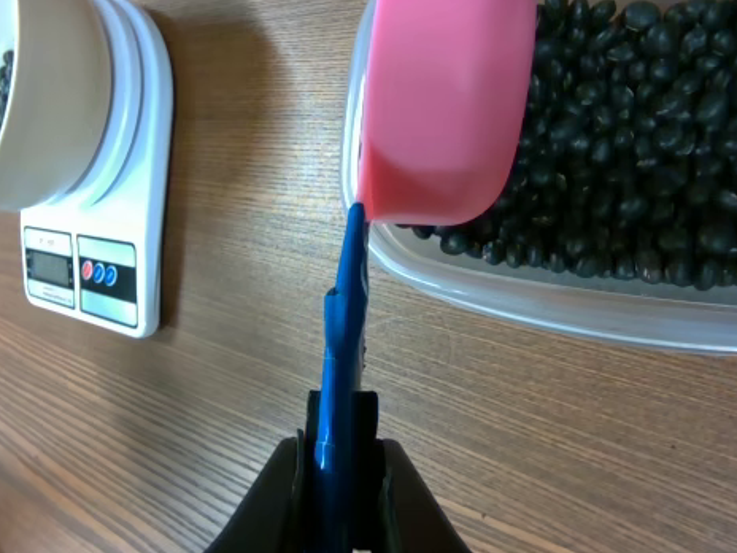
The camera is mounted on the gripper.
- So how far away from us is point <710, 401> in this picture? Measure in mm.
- About 187 mm
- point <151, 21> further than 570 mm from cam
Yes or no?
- No
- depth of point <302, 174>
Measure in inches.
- About 10.8 in
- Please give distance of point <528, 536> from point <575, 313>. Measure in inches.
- About 5.0 in
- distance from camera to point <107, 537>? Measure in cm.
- About 36.8 cm
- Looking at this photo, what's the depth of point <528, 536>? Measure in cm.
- About 21.8 cm
